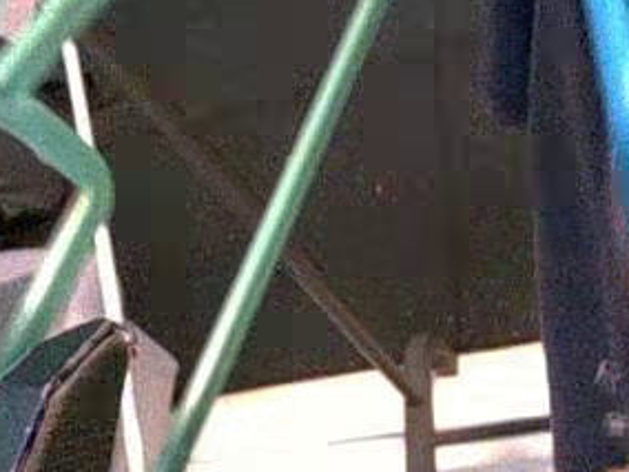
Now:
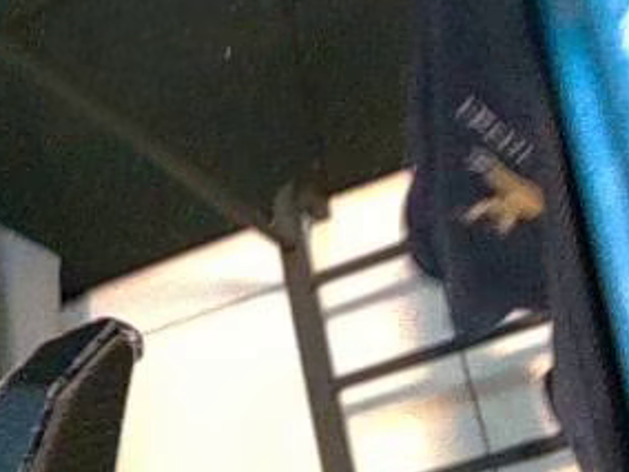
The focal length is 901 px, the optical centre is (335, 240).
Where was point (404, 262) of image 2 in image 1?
[527, 442]
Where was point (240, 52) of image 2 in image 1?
[394, 191]
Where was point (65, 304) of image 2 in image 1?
[174, 409]
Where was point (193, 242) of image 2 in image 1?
[313, 372]
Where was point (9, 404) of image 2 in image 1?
on the gripper
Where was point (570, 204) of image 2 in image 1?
on the gripper
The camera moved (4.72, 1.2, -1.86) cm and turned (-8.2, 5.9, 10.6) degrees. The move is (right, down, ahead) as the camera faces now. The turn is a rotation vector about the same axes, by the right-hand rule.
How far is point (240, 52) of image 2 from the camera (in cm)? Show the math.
Same point in image 1: (394, 191)
Lens distortion: small
Without the rotation = (394, 191) rotated by (8.2, -5.9, -10.6) degrees = (279, 59)
Disparity in x = 279 - 240 = 39 px
Pixels from centre = 279 - 335 = -56 px
Depth = (focal length * move right - pixels from centre * move ahead) / disparity = (901 * 4.72 - (-56) * (-1.86)) / 39 = (4252.72 - 104.16) / 39 = 4148.56 / 39 = 106.4 cm
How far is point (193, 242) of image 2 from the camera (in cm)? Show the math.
Same point in image 1: (313, 372)
Lens distortion: small
Without the rotation = (313, 372) rotated by (8.2, -5.9, -10.6) degrees = (233, 254)
Disparity in x = 233 - 193 = 40 px
Pixels from centre = 233 - 335 = -102 px
Depth = (focal length * move right - pixels from centre * move ahead) / disparity = (901 * 4.72 - (-102) * (-1.86)) / 40 = (4252.72 - 189.72) / 40 = 4063 / 40 = 101.6 cm
